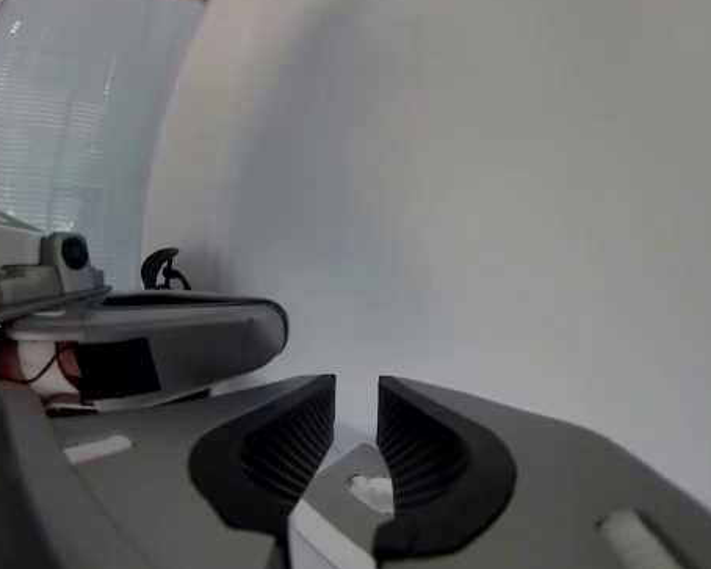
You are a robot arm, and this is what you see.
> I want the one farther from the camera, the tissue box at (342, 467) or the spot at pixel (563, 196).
tissue box at (342, 467)
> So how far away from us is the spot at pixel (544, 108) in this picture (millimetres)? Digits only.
153
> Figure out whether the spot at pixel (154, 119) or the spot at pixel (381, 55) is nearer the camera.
spot at pixel (381, 55)
